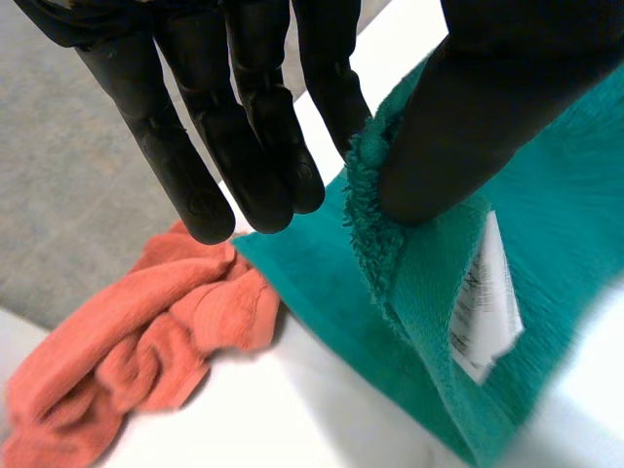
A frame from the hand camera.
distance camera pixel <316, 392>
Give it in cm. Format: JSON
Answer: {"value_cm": 24.1}
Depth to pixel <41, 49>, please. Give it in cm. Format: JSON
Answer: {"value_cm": 51.4}
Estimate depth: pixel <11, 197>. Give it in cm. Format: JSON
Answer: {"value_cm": 53.8}
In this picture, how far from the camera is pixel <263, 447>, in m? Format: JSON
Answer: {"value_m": 0.239}
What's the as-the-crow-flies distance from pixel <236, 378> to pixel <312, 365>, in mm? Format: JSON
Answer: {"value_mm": 71}
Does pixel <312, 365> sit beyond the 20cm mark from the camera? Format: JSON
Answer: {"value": true}
